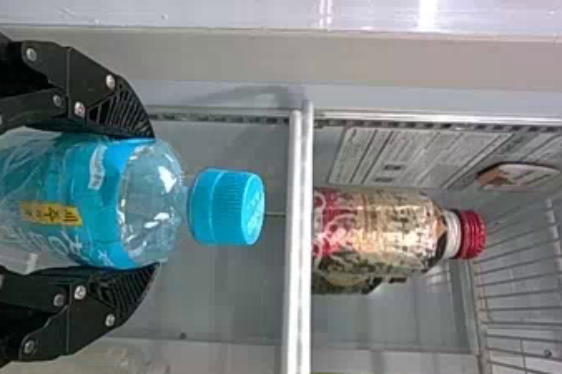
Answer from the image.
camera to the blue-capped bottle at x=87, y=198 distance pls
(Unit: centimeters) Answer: The estimated depth of the blue-capped bottle at x=87, y=198 from the camera is 14.1 centimeters.
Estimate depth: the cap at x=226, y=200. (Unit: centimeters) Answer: Along the camera's viewing axis, the cap at x=226, y=200 is 15.0 centimeters out.
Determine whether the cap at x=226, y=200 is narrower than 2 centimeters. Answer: no
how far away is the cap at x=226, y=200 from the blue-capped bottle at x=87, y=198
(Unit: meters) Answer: Measured point to point, the blue-capped bottle at x=87, y=198 and the cap at x=226, y=200 are 0.055 meters apart.
